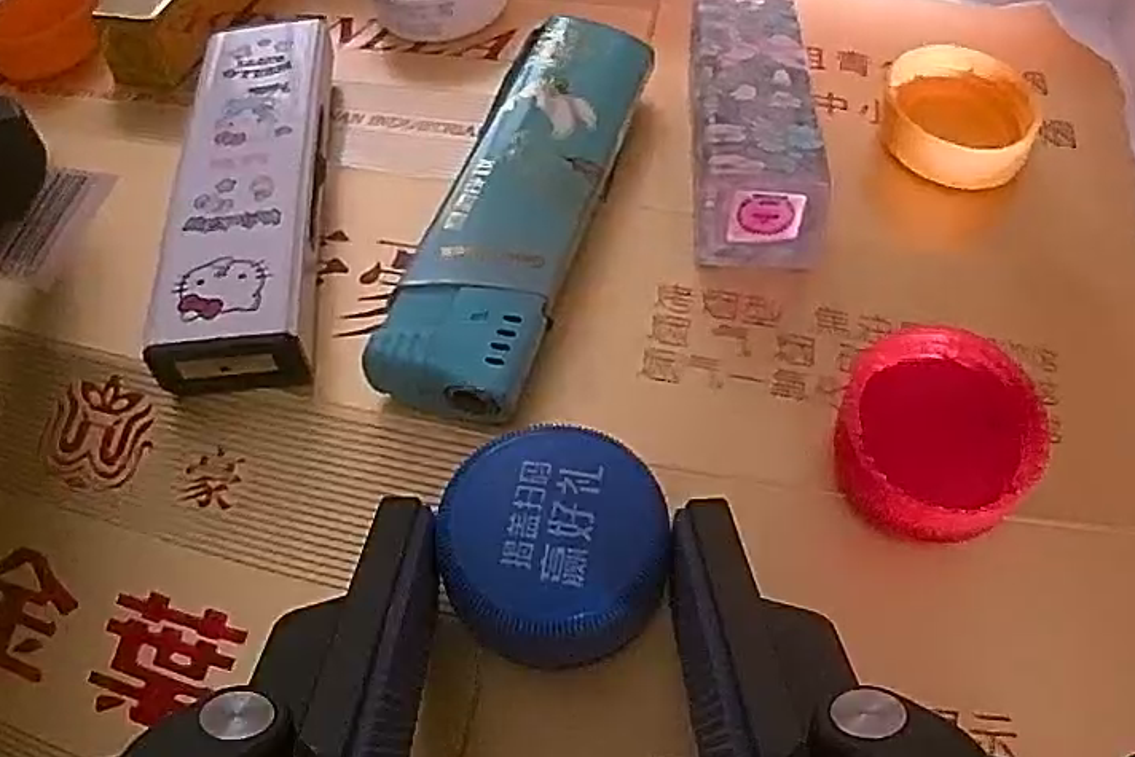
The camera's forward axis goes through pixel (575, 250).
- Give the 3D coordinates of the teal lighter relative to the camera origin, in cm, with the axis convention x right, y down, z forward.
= [-1.4, 1.0, 13.7]
